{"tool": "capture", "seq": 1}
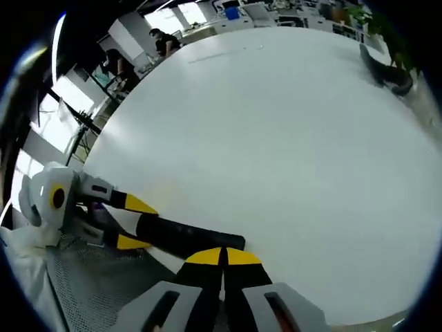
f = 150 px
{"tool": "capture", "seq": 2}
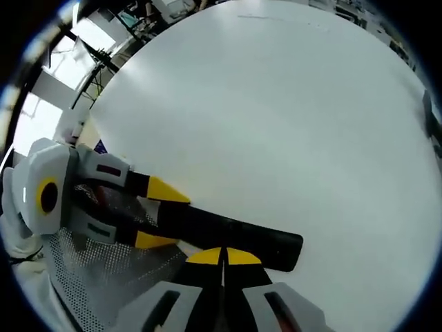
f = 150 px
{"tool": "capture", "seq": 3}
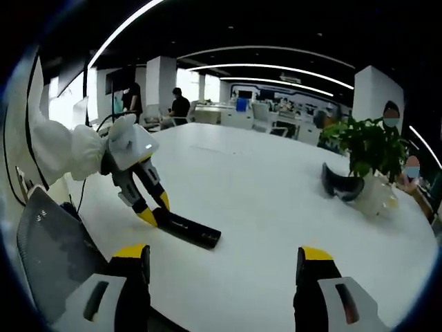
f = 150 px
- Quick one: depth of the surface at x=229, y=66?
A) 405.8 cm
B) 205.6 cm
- A
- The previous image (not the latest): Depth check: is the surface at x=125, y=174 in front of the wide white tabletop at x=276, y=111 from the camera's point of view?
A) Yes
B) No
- A
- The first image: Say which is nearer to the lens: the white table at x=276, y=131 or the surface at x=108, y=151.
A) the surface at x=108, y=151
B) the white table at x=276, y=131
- B
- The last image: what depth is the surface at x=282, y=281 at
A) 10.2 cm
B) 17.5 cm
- B
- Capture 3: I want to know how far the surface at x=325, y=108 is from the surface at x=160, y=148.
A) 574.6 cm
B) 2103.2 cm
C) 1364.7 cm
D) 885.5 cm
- A
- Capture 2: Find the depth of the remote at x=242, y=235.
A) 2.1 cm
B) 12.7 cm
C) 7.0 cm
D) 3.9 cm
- B
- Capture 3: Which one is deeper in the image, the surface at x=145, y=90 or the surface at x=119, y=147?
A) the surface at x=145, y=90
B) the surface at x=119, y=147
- A
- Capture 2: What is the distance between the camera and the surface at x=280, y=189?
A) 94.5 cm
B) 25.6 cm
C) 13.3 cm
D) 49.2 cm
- C
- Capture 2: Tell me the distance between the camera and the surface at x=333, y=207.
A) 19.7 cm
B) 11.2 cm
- B
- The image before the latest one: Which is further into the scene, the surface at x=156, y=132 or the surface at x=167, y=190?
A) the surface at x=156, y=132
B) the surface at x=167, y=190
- A
